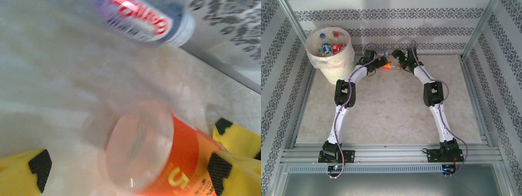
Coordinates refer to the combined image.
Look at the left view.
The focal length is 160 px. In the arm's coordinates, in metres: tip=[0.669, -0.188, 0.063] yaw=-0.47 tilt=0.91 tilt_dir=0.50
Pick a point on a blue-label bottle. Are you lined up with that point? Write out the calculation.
Blue-label bottle: pixel (140, 16)
Where the gripper would land if it went straight down: (101, 153)
Error right in the image ≈ 0.001 m
Error up in the image ≈ 0.091 m
Image right, in the arm's axes = (cos(yaw), sin(yaw)) = (cos(-0.47), sin(-0.47)) = (0.892, -0.453)
Image up, in the arm's axes = (-sin(yaw), cos(yaw)) = (0.453, 0.892)
Move = error right · image right + error up · image up = 0.001 · (0.892, -0.453) + 0.091 · (0.453, 0.892) = (0.042, 0.081) m
Goal = tip + move = (0.669, -0.188) + (0.042, 0.081) = (0.711, -0.107) m
Length of the move = √(0.042² + 0.081²) = 0.091 m
Lined up (within 0.02 m)? 0.091 ≥ 0.02, so no
